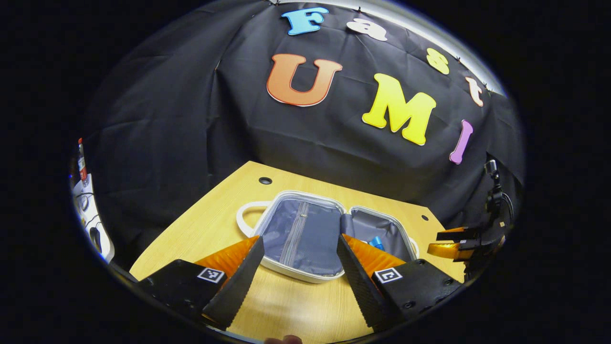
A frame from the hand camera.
Operator: What margin of depth does the zip pocket at (x=297, y=233) have over the point at (x=313, y=263) in centimetres?
Robot: approximately 6.4 cm
Operator: Please tell me the depth of the point at (x=336, y=110) as seen from the camera. In centimetres, please.
Robot: approximately 54.5 cm
Operator: which of the point at (x=354, y=80) and the point at (x=402, y=173) does the camera see from farther away
Robot: the point at (x=402, y=173)
Operator: need distance the zip pocket at (x=297, y=233) to the point at (x=179, y=126)
In centimetres, please.
Robot: approximately 68.3 cm
Operator: How far from the point at (x=402, y=173) is the point at (x=293, y=85) in centimetres?
Robot: approximately 65.2 cm
Operator: Could you estimate how far the point at (x=342, y=133) is from the camera in centimetres?
Robot: approximately 57.8 cm
Operator: i need the depth for the point at (x=293, y=85)
In centimetres, please.
Robot: approximately 51.8 cm
Operator: Give the depth of the point at (x=179, y=126) relative to the camera. In centimetres, please.
Robot: approximately 47.6 cm
